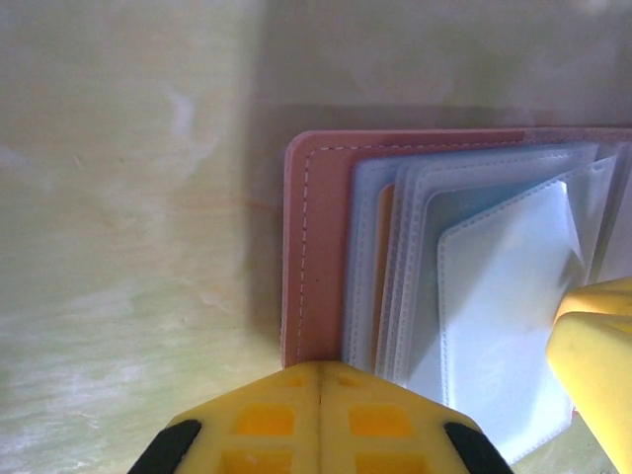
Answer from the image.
The orange credit card located at column 382, row 267 appears at a camera distance of 0.082 m.
The point at column 522, row 263 appears at a camera distance of 0.099 m.
The point at column 232, row 95 appears at a camera distance of 0.067 m.
The point at column 104, row 204 appears at a camera distance of 0.065 m.
The point at column 416, row 137 appears at a camera distance of 0.080 m.
The point at column 55, row 331 appears at a camera distance of 0.069 m.
